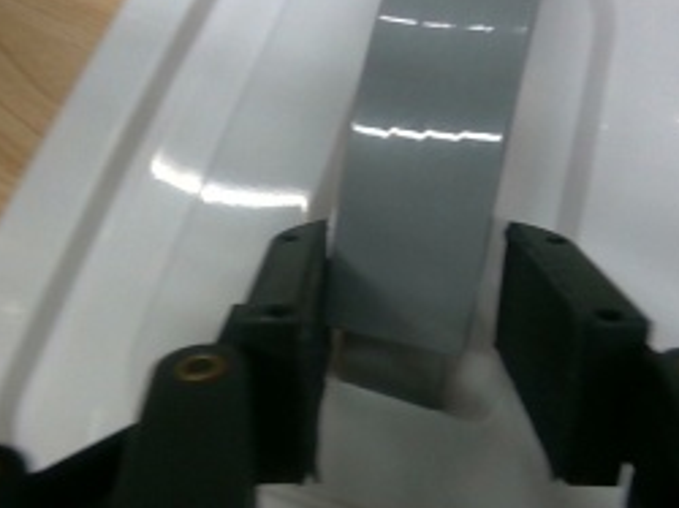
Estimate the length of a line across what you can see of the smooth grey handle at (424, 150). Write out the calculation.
True size ≈ 2.2 cm
Edge pixels: (348, 135), (500, 166)
Apparent size = √((500 - 348)² + (166 - 135)²) = 155 px
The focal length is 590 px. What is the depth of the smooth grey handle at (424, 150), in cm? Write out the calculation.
Depth = focal length × true size / apparent size = 590 × 2.2 / 155 = 8.4 cm
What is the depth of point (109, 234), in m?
0.127
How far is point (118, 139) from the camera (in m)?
0.136
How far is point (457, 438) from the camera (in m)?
0.112
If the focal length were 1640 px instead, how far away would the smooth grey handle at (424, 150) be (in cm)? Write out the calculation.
Depth = focal length × true size / apparent size = 1640 × 2.2 / 155 = 23.3 cm
